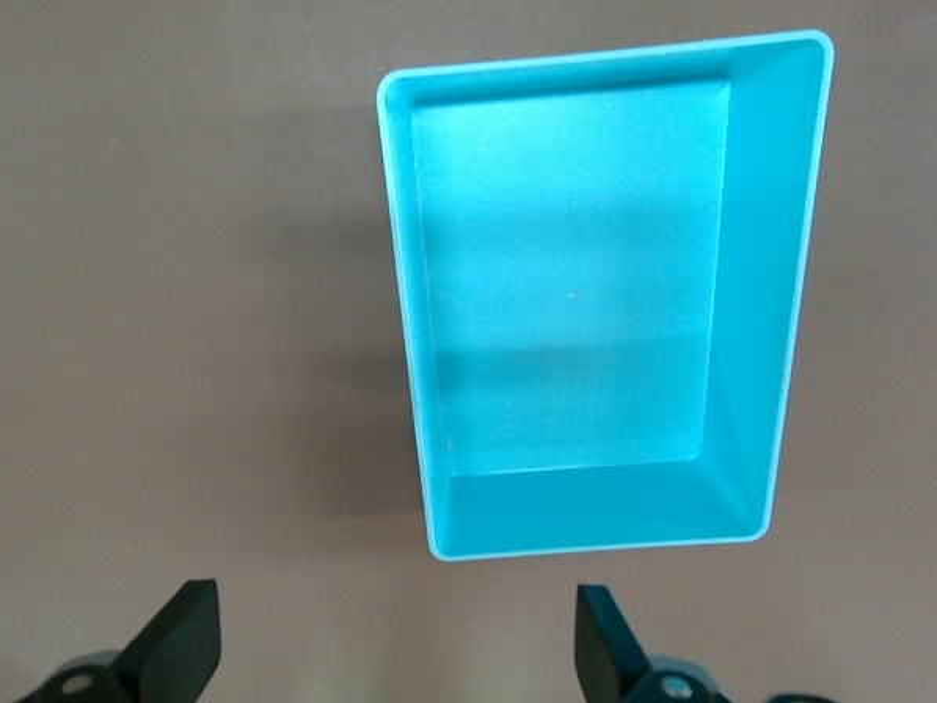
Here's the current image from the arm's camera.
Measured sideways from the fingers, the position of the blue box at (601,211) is 5 in right.
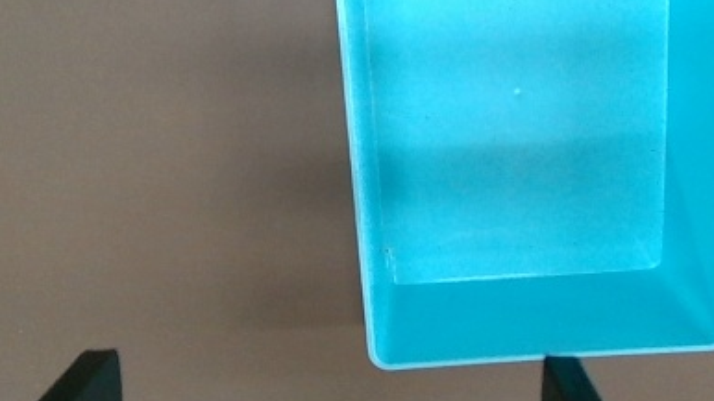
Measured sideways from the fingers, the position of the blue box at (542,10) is 5 in right.
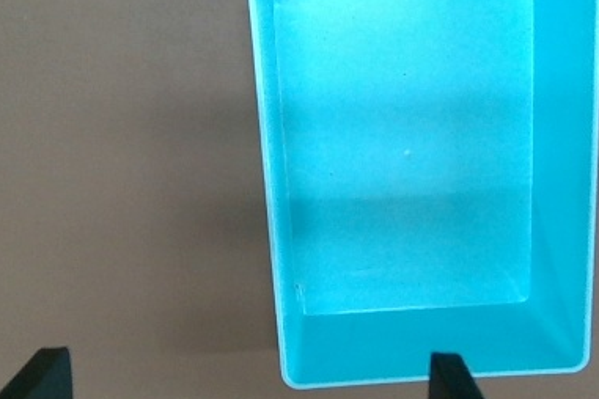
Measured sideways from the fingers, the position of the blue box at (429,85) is 5 in right.
